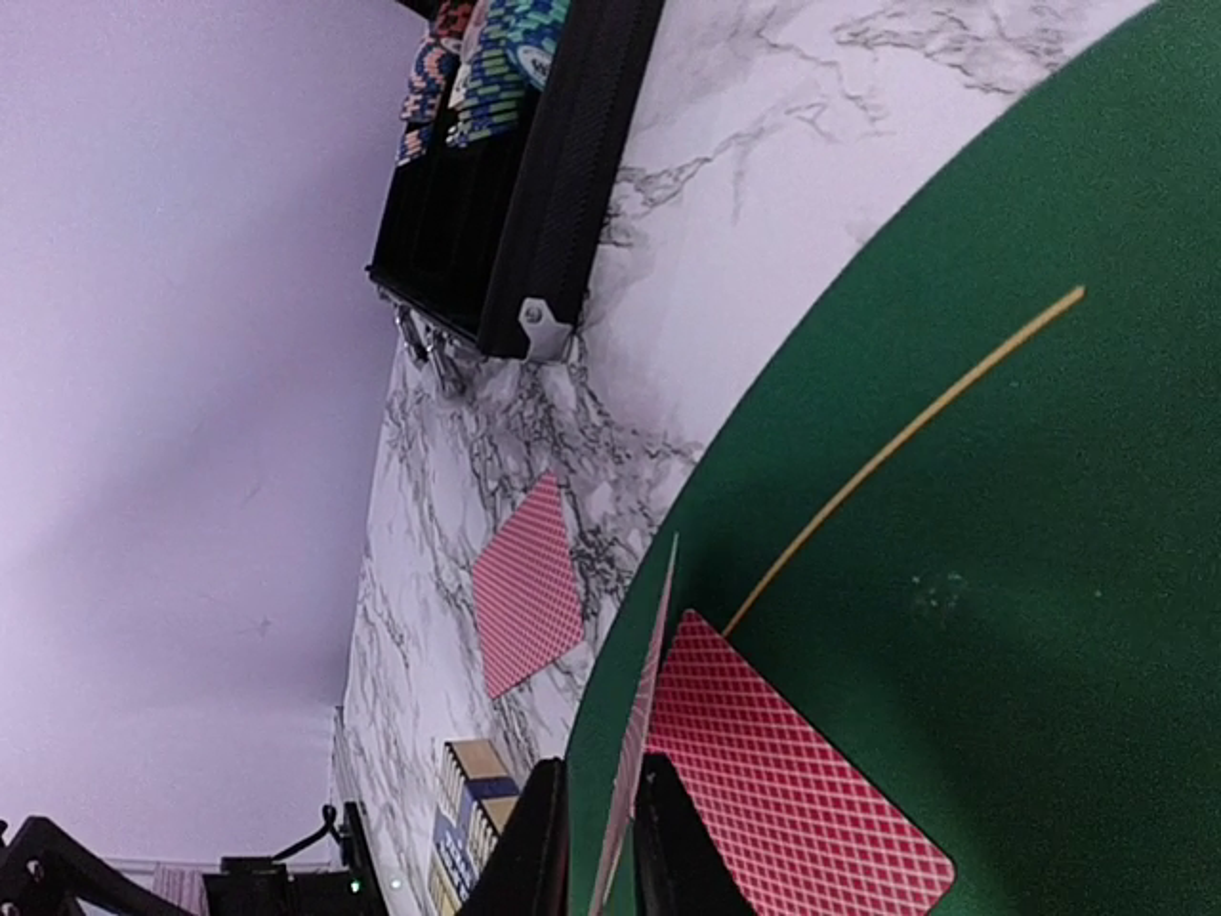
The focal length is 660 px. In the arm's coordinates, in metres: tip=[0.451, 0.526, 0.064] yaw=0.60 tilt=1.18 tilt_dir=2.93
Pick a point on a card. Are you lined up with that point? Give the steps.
Card: at (811, 840)
Where the gripper would land if lowered vertically: (803, 747)
Gap right in the picture ≈ 0.002 m
Gap up in the picture ≈ -0.020 m
Picture right, in the arm's axes = (cos(yaw), sin(yaw)) = (cos(0.60), sin(0.60)) = (0.825, 0.565)
Picture up, in the arm's axes = (-sin(yaw), cos(yaw)) = (-0.565, 0.825)
Move = gap right × picture right + gap up × picture up = 0.002 × (0.825, 0.565) + (-0.020) × (-0.565, 0.825) = (0.013, -0.015) m
Target = tip + move = (0.451, 0.526) + (0.013, -0.015) = (0.464, 0.511) m
Distance to move = √(0.013² + (-0.015)²) = 0.01985 m
Lined up (within 0.02 m)? 0.01985 < 0.02, so yes
